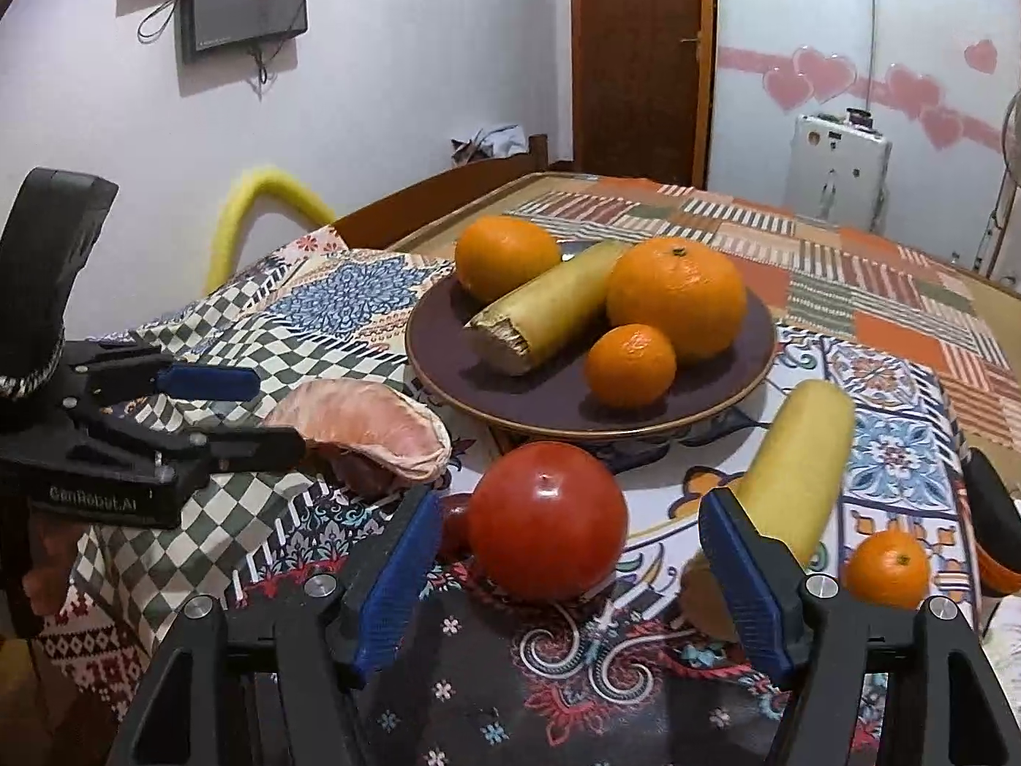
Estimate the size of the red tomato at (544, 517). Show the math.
Physical span ≈ 4.5 cm
Opposite edges: (507, 454), (586, 590)
Span in the image = √((586 − 507)² + (590 − 454)²) = 157 px
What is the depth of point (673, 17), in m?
1.872
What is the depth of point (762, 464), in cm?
14.7
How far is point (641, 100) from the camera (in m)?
2.288
